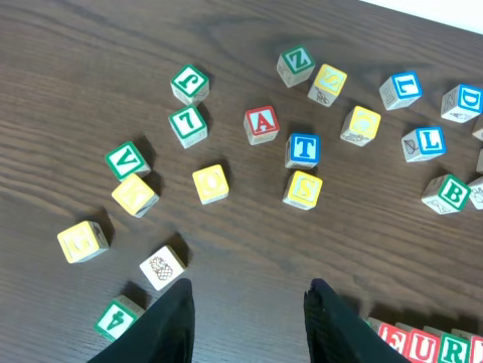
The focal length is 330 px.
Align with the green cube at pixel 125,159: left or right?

Left

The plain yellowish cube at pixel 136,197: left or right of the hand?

Left

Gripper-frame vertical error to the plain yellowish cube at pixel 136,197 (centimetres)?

Down 8 cm

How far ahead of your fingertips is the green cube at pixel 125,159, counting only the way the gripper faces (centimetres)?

Approximately 23 cm

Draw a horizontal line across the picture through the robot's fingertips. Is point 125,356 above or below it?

Below

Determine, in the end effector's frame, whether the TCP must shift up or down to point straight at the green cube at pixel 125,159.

Down

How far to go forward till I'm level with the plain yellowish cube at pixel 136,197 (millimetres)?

Approximately 205 mm

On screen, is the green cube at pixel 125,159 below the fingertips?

No

